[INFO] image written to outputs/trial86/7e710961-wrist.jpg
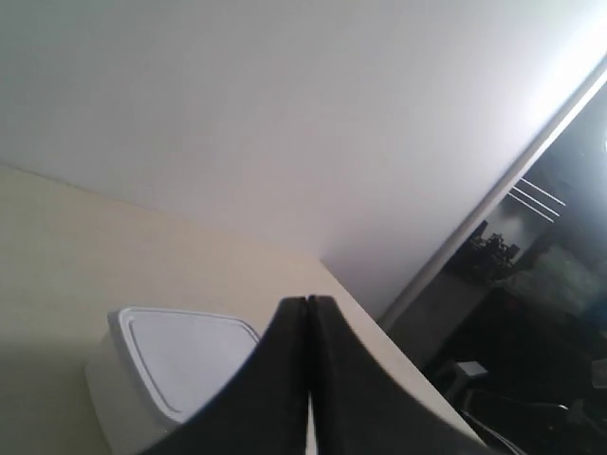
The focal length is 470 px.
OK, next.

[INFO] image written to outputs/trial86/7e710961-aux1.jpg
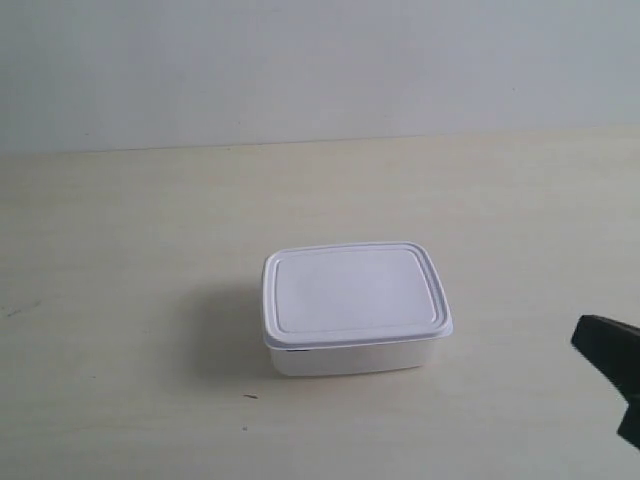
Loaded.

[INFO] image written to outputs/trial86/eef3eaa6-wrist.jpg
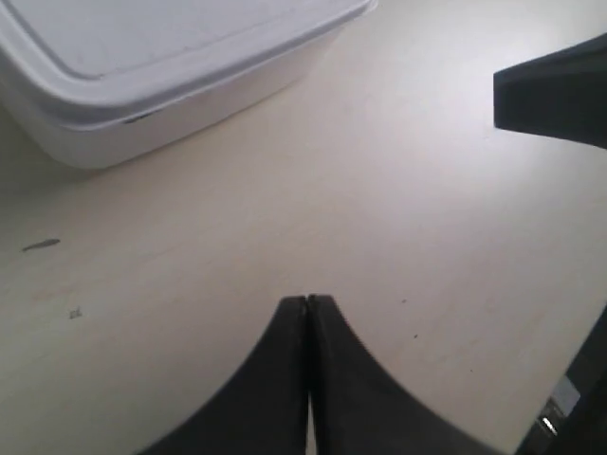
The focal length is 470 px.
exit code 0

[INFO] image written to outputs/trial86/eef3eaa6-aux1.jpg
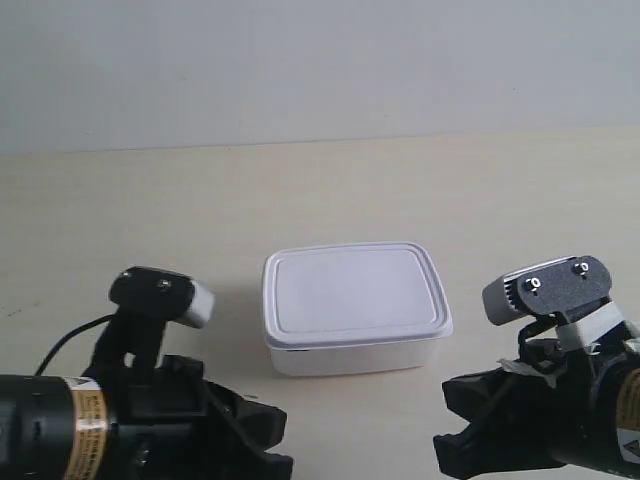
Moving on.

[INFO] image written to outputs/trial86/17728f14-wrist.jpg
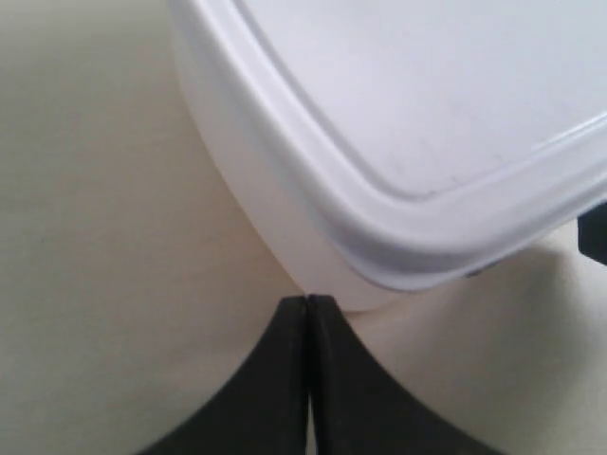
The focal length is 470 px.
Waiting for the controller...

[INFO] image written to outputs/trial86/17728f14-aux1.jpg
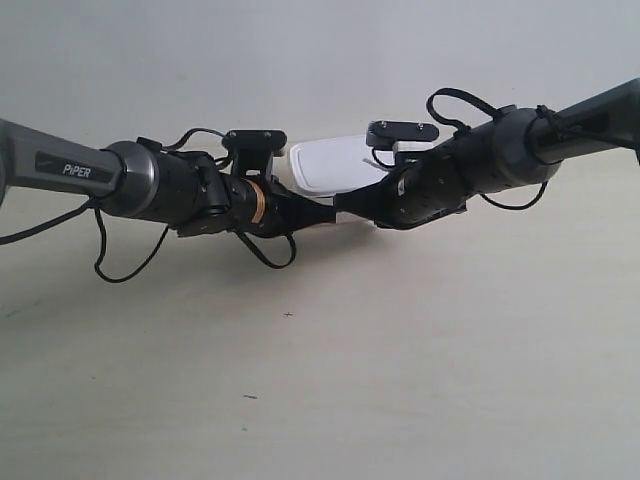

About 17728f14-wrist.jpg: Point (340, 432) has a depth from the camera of six centimetres.
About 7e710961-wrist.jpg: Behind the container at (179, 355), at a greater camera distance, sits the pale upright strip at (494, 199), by one hundred eight centimetres.
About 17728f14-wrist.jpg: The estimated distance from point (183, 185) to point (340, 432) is eleven centimetres.
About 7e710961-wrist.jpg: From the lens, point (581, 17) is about one hundred seventeen centimetres away.
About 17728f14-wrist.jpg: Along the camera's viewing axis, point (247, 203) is fifteen centimetres out.
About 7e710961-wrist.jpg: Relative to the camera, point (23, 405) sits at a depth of thirty-five centimetres.
